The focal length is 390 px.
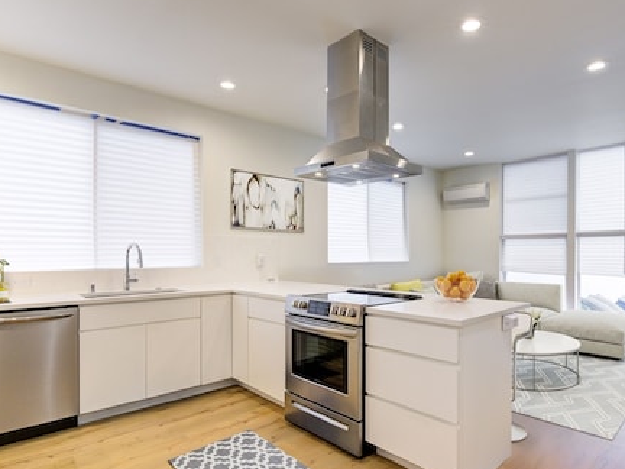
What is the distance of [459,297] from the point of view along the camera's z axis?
2360 mm

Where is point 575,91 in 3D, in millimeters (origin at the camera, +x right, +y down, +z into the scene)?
(2388, -1293, 3322)

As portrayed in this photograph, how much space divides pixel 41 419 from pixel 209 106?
116 inches

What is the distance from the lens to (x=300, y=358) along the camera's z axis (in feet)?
9.08

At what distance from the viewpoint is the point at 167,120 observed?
3929 mm

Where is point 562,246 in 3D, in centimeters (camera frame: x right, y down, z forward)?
(368, 18, 530)

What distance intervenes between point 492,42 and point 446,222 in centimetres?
445

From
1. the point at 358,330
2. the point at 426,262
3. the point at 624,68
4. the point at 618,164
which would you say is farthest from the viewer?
the point at 426,262

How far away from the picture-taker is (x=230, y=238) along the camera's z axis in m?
4.22

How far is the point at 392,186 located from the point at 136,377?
14.3 ft

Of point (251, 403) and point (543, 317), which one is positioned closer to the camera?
point (251, 403)

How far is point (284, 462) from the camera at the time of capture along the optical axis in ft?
7.48

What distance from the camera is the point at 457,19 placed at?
2413 mm

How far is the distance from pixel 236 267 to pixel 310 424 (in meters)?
2.04

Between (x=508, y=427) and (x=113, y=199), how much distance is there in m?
3.58

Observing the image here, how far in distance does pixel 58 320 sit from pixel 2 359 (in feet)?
1.15

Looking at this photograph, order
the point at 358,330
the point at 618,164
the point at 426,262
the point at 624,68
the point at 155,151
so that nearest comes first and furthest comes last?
the point at 358,330 → the point at 624,68 → the point at 155,151 → the point at 618,164 → the point at 426,262

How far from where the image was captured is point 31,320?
108 inches

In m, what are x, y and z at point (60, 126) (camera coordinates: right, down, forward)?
(-2.00, -0.85, 3.50)

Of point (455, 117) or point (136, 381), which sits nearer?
point (136, 381)

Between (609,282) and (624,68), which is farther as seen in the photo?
(609,282)

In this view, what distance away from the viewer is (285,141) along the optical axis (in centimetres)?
469

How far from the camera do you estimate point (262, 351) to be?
3.20m
